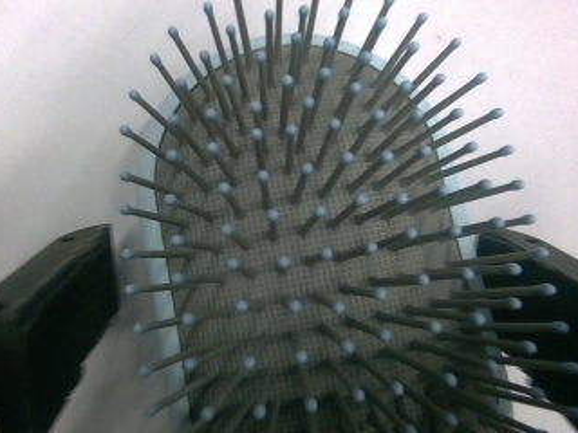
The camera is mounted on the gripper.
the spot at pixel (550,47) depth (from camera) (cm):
11.7
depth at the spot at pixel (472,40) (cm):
11.5
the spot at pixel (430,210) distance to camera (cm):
8.3
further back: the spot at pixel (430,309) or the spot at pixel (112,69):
spot at pixel (112,69)
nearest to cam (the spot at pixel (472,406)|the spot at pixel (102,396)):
spot at pixel (472,406)
